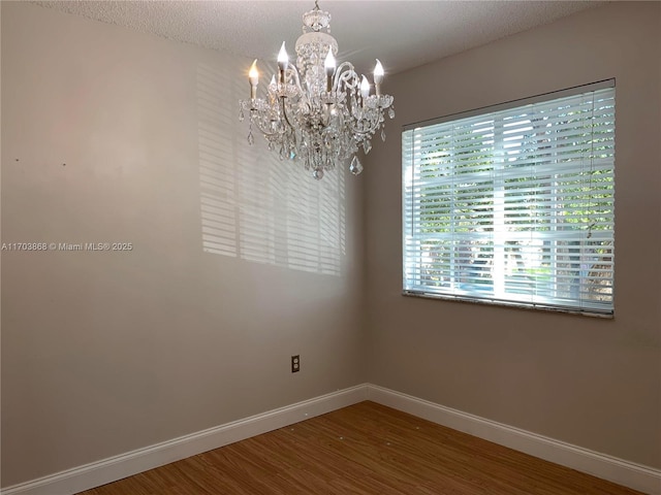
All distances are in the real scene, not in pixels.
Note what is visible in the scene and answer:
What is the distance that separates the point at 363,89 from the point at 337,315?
6.81 ft

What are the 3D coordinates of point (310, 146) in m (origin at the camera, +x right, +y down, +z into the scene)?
(-0.08, -0.42, 2.00)

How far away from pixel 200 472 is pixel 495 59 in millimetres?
3031

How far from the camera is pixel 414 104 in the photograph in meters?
3.43

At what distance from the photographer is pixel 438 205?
130 inches

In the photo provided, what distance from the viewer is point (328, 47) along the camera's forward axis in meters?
1.95

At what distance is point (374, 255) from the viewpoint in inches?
148

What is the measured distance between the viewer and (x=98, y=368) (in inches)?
102

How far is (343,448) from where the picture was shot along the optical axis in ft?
9.78

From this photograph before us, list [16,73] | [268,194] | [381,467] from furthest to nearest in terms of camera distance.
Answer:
[268,194] → [381,467] → [16,73]

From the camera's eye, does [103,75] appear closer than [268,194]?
Yes

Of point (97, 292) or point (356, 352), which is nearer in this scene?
point (97, 292)

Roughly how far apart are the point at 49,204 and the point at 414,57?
7.85ft

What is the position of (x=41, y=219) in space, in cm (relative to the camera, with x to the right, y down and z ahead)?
(-146, -14, 241)

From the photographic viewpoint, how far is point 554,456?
2744 mm

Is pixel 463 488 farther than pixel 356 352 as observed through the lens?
No

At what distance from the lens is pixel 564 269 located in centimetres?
269

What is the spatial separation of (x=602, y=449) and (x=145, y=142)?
10.0ft

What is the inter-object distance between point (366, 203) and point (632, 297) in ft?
6.40

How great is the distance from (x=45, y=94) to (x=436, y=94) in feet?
7.75

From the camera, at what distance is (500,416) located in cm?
301

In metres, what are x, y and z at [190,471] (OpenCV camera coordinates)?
(-0.80, 1.28, 2.70)

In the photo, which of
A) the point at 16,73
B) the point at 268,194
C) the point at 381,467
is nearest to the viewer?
the point at 16,73
